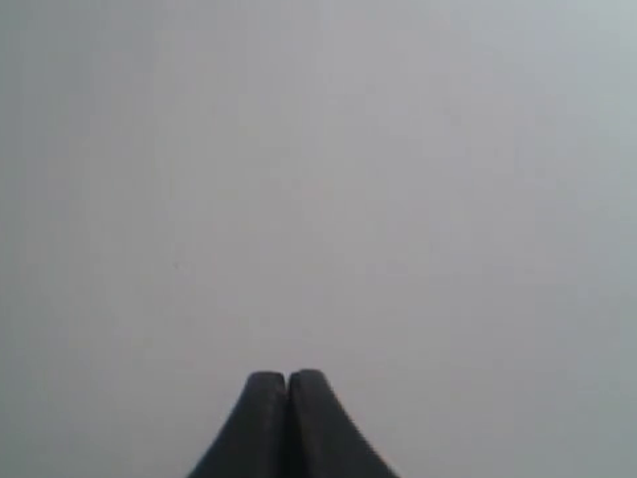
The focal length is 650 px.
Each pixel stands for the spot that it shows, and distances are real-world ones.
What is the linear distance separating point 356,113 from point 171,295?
14.0 cm

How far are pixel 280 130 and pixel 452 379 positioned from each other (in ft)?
0.526

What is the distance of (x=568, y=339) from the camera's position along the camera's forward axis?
0.349 metres

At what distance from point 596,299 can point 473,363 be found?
0.071 m

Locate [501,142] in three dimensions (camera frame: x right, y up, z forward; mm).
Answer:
(96, 51, 352)

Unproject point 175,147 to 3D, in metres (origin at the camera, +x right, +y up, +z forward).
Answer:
(-0.078, 0.050, 0.351)

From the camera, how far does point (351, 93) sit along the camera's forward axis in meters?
0.352

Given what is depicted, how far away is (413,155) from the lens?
35.1 centimetres

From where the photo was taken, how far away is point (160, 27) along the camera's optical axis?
1.158 feet

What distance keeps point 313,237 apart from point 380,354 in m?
0.071

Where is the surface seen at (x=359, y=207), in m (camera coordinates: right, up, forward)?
(0.022, 0.017, 0.350)

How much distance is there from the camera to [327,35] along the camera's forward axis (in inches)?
13.90

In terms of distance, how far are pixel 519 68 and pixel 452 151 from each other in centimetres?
5.6

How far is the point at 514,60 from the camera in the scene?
1.158 feet

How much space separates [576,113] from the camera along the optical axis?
0.352 metres

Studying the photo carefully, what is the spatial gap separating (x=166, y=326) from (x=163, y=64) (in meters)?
0.143

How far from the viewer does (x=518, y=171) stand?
0.351m

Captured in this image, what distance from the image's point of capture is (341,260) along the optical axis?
35.0 centimetres
